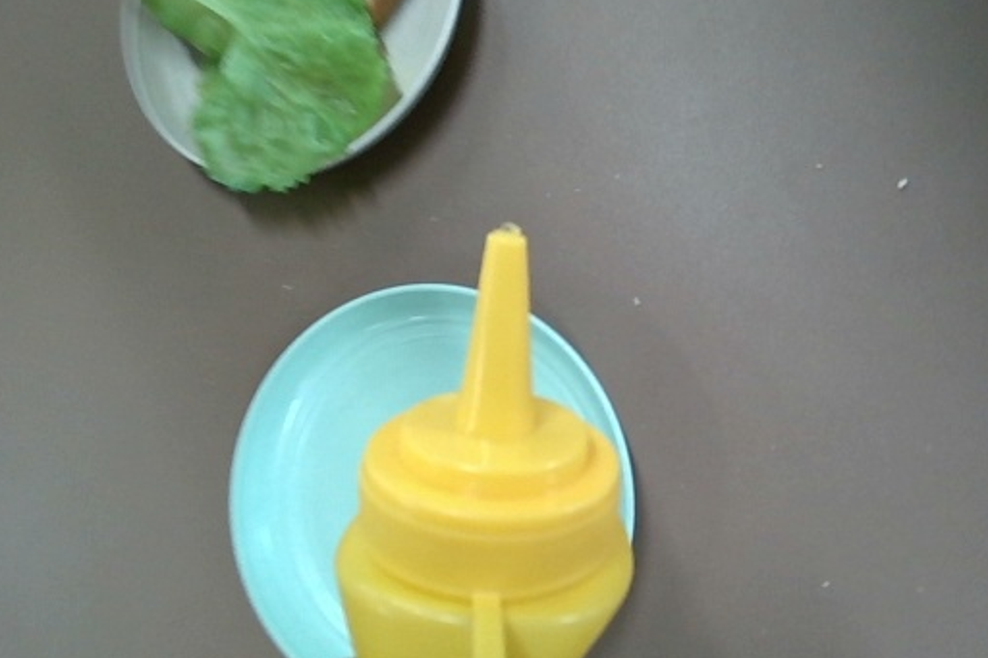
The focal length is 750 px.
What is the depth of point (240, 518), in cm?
36.8
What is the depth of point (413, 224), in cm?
38.5
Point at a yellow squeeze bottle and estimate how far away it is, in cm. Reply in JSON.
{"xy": [485, 554], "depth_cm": 9.6}
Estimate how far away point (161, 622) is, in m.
0.403
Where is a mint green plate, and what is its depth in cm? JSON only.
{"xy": [381, 352], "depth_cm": 37.0}
